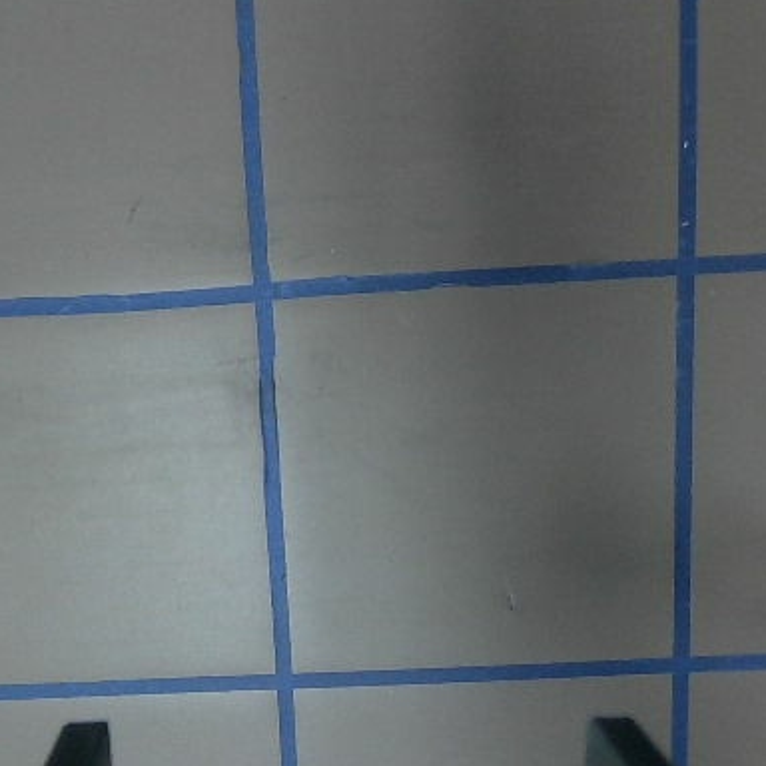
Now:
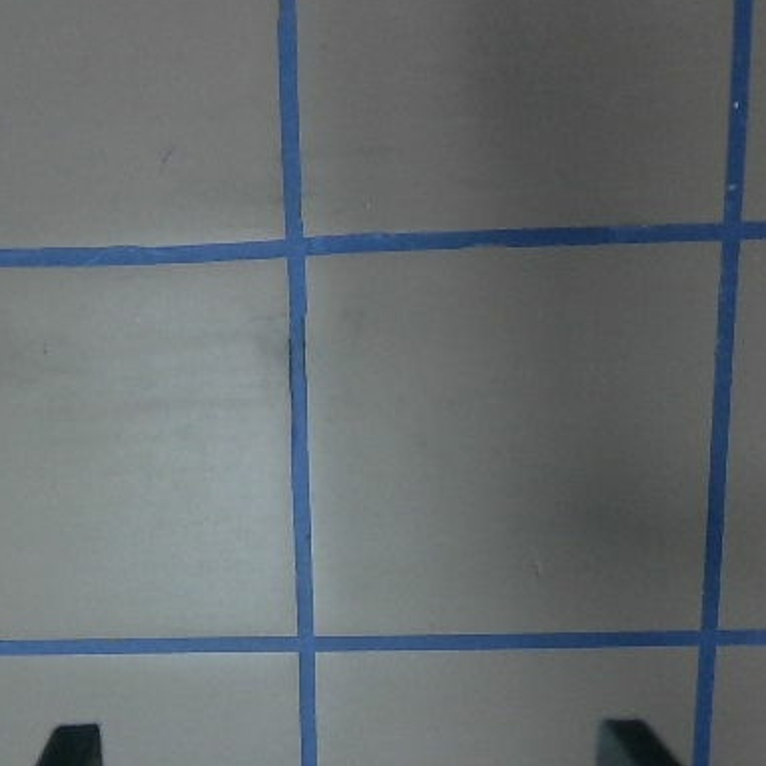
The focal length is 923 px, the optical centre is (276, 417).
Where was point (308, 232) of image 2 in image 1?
[275, 277]
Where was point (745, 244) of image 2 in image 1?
[699, 278]
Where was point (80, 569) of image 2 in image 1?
[60, 613]
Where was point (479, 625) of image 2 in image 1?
[455, 658]
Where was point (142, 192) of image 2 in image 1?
[112, 242]
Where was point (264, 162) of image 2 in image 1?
[230, 211]
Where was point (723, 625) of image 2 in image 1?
[694, 651]
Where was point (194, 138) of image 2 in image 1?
[161, 189]
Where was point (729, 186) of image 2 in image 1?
[681, 223]
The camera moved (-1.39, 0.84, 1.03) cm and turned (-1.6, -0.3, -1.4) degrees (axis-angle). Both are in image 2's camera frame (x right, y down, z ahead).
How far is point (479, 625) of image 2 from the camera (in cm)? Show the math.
Match in image 1: (455, 658)
Lens distortion: small
Without the rotation = (455, 658) rotated by (1.6, 0.3, 1.4) degrees = (453, 635)
Shift in x = 453 - 479 = -26 px
Pixels from centre = 453 - 276 = 177 px
Depth = (focal length * move right - pixels from centre * move ahead) / shift = (923 * (-1.39) - 177 * 1.03) / (-26) = (-1282.97 - 182.31) / (-26) = -1465.28 / (-26) = 56.4 cm
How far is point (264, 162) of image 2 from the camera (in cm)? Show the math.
Match in image 1: (230, 211)
Lens distortion: small
Without the rotation = (230, 211) rotated by (1.6, 0.3, 1.4) degrees = (240, 183)
Shift in x = 240 - 264 = -24 px
Pixels from centre = 240 - 276 = -36 px
Depth = (focal length * move right - pixels from centre * move ahead) / shift = (923 * (-1.39) - (-36) * 1.03) / (-24) = (-1282.97 - (-37.08)) / (-24) = -1245.89 / (-24) = 51.9 cm
